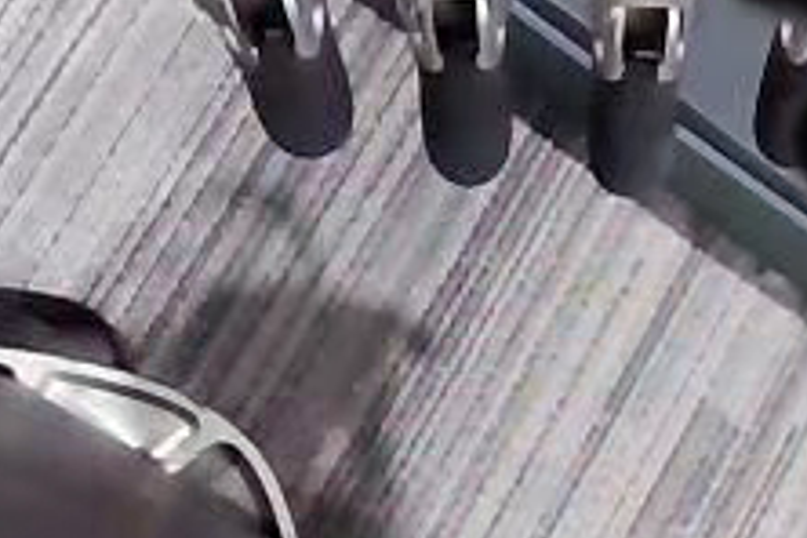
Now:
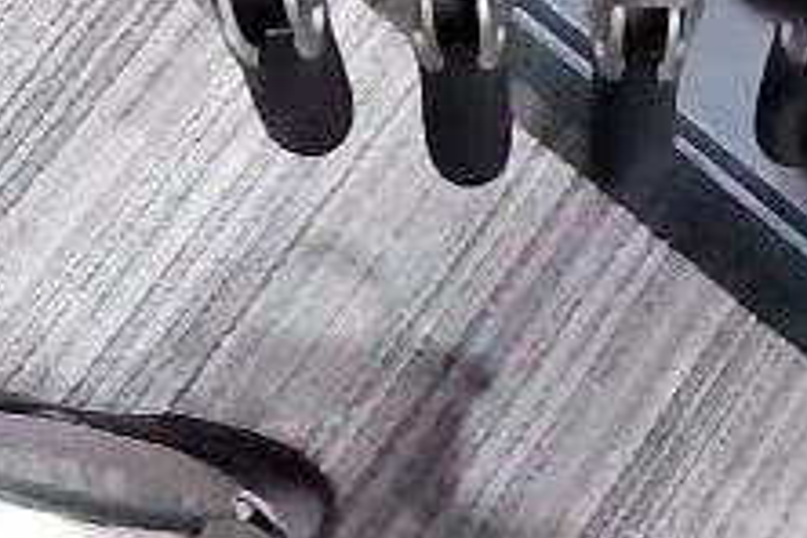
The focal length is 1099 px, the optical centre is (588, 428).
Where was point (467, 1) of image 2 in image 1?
on the gripper
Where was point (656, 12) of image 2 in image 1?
on the gripper
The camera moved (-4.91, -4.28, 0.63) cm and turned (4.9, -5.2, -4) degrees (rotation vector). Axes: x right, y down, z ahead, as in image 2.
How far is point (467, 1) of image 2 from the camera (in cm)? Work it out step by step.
Same point in image 1: it moves with the camera, so can't triangulate
Depth by eye ≈ 15.6 cm
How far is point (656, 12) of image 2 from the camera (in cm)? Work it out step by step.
Same point in image 1: it moves with the camera, so can't triangulate
Depth by eye ≈ 15.7 cm
